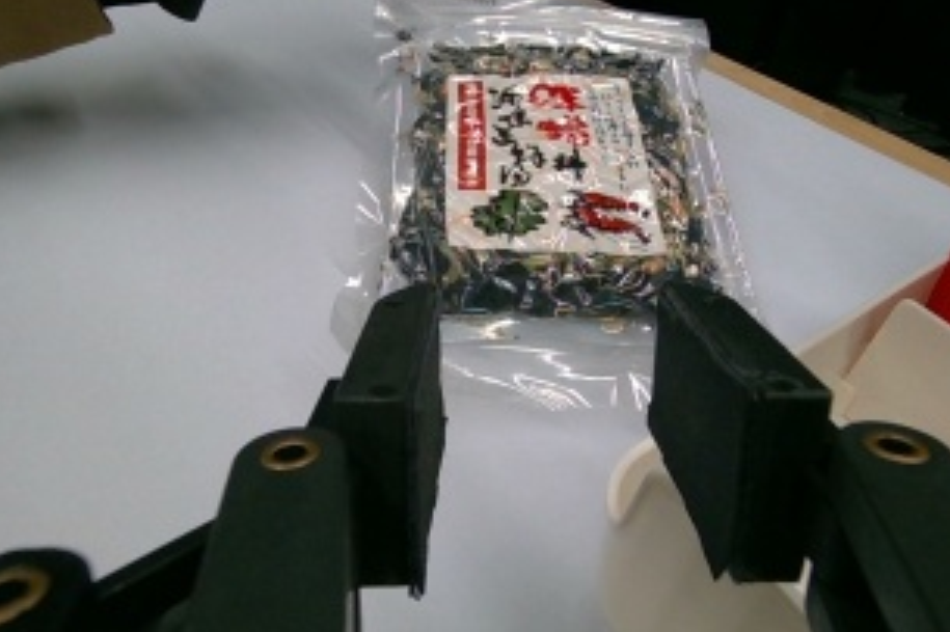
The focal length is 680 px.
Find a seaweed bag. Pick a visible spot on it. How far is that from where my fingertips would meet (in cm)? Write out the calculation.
Where the fingertips would meet: pixel (544, 329), depth ≈ 11.2 cm
Seaweed bag: pixel (562, 203), depth ≈ 32.4 cm
Ahead = object depth - fingertip depth = 32.4 - 11.2 = 21.2 cm
Right of the fingertips ≈ 2.5 cm
Down from the fingertips ≈ -4.7 cm
Straight-line distance = √(ahead² + right² + down²) = √(21.2² + 2.5² + (-4.7)²) = 21.9 cm
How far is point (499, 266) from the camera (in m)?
0.297
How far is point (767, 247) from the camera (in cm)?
34.5
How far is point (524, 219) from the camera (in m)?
0.316
